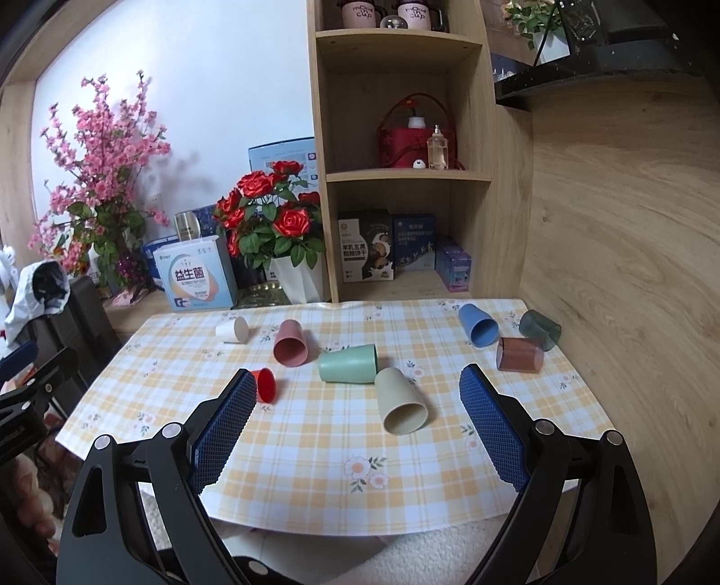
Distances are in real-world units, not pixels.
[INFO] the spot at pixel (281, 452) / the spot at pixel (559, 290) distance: 26.4 in.
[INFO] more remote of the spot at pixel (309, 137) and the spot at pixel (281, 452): The spot at pixel (309, 137).
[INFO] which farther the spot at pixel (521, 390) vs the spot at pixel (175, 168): The spot at pixel (175, 168).
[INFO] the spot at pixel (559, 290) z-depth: 20.8 in.
